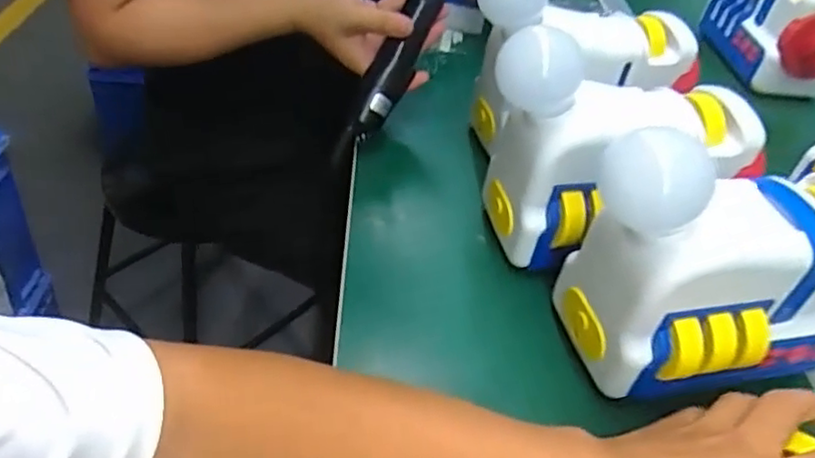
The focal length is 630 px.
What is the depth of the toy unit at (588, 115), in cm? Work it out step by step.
Edge pixels: (491, 147), (765, 147)
Real span ≈ 21.9 cm
Apparent span = 765 − 491 = 274 px
Distance = focal length × real span ÷ apparent span = 630 × 21.9 ÷ 274 = 50.4 cm
